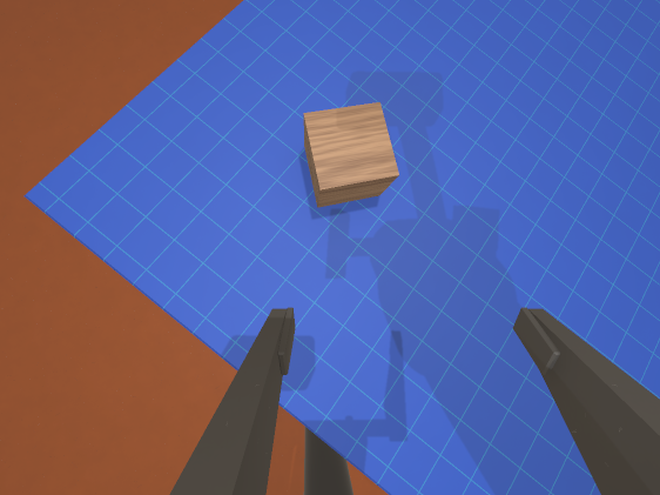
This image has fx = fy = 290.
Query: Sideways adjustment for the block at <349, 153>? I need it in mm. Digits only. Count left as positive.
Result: +16
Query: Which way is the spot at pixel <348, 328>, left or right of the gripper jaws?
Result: left
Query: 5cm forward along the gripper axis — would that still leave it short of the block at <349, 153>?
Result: yes
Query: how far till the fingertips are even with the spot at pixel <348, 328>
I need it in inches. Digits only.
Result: 3.2
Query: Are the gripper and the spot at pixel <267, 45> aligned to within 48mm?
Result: no
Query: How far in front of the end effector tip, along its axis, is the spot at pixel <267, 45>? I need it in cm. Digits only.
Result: 22.3
